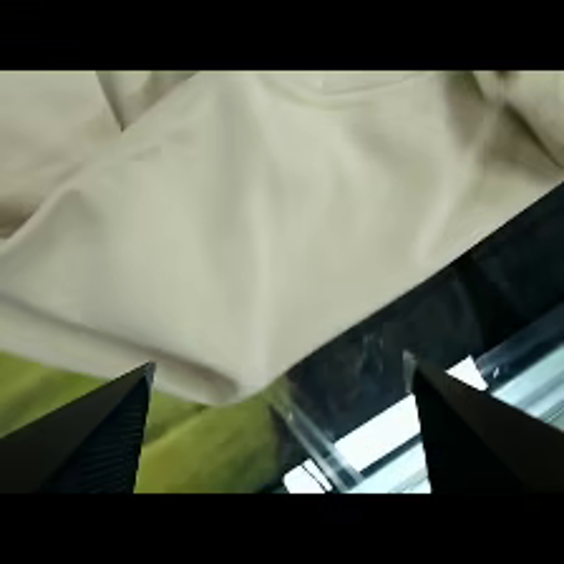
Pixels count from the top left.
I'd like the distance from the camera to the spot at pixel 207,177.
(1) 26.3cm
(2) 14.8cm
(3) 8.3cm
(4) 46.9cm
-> 1
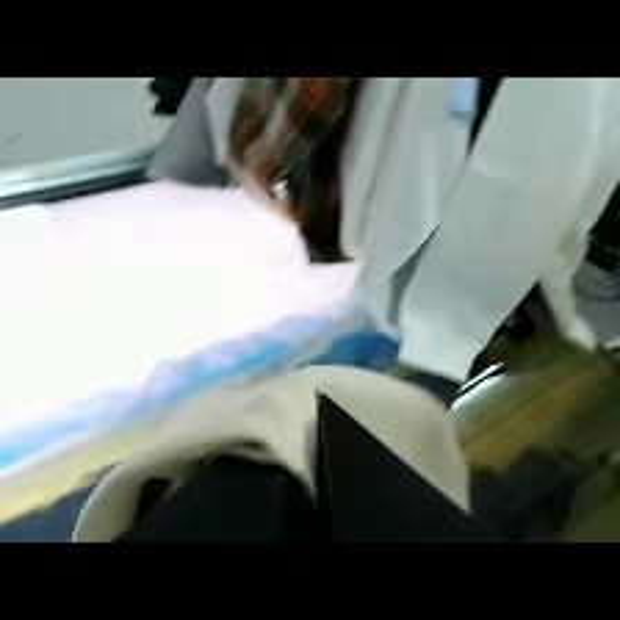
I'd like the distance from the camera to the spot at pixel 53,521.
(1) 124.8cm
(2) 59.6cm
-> 2
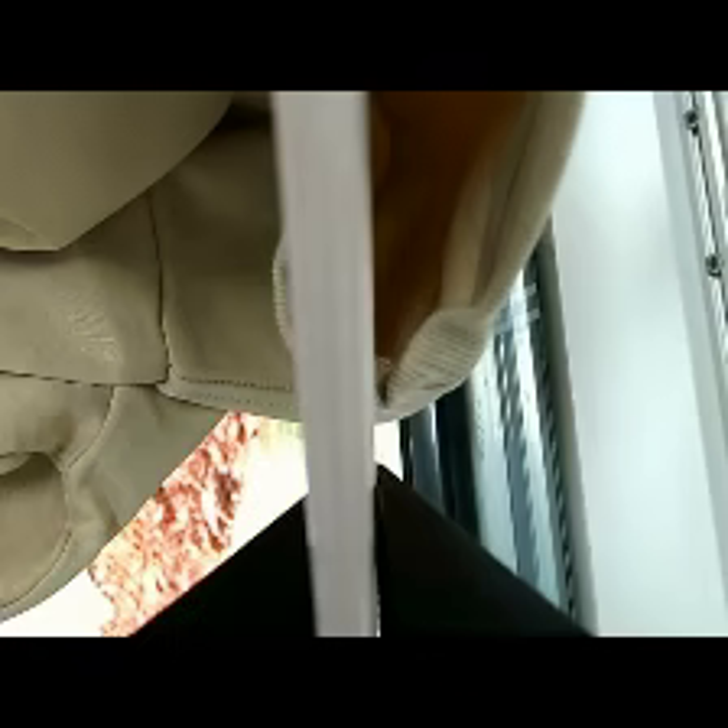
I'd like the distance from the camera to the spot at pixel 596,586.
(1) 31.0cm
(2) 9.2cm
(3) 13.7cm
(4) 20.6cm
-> 1
